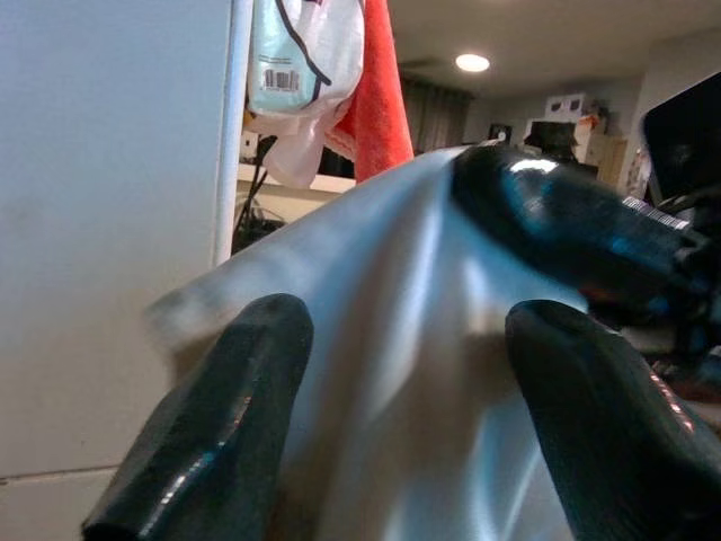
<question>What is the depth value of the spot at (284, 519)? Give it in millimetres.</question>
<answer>It's 88 mm away.</answer>
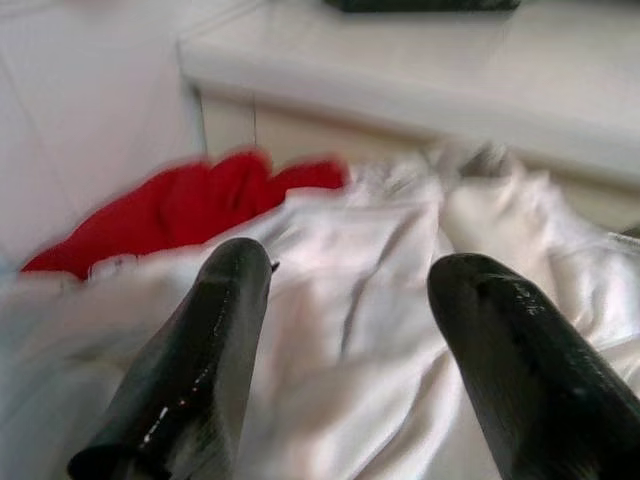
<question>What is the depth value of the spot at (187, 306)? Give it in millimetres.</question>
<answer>It's 72 mm away.</answer>
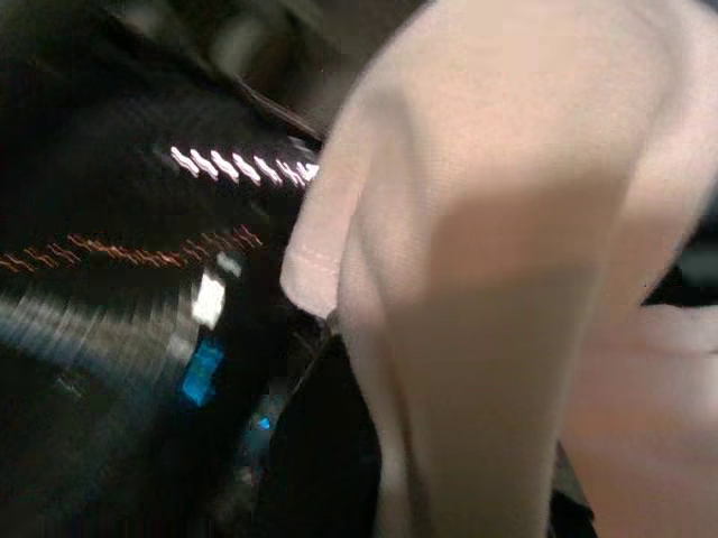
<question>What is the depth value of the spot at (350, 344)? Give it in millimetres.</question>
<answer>It's 61 mm away.</answer>
